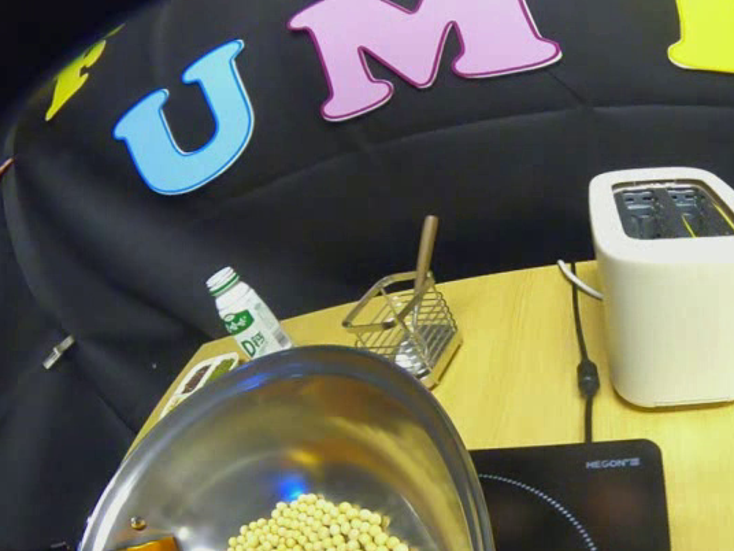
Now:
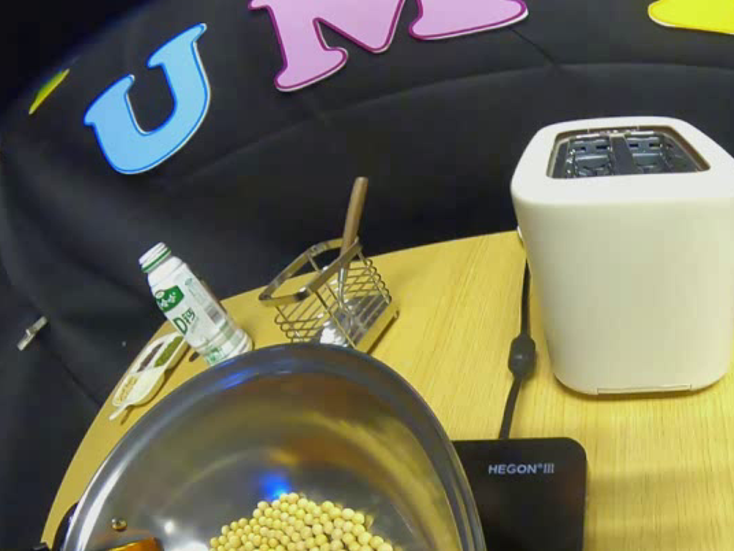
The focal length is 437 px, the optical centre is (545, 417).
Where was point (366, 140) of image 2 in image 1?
[411, 174]
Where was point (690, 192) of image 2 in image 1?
[731, 249]
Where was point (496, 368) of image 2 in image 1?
[563, 386]
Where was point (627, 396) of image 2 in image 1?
[678, 408]
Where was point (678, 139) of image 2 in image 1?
[709, 192]
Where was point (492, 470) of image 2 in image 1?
[587, 465]
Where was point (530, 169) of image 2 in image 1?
[605, 227]
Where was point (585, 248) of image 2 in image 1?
[654, 295]
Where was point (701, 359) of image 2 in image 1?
out of view
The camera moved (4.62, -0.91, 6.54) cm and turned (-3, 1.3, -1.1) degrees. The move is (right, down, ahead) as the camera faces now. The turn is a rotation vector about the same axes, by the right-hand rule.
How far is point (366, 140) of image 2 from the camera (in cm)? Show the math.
Same point in image 1: (411, 174)
Lens distortion: too large to triangulate
Depth by eye: about 47.0 cm
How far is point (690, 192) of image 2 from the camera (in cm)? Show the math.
Same point in image 1: (731, 249)
Lens distortion: too large to triangulate
Depth by eye: about 16.2 cm
